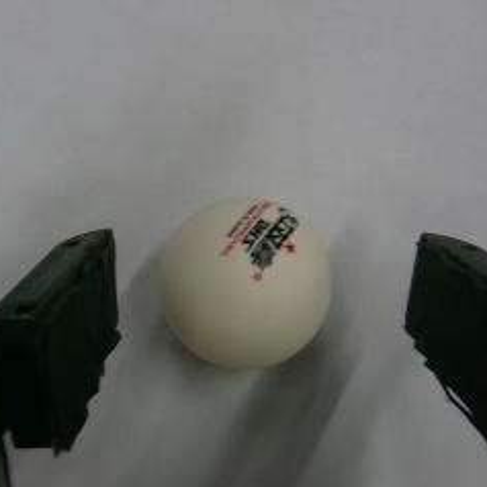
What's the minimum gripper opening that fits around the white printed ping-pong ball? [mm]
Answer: Around 37 mm
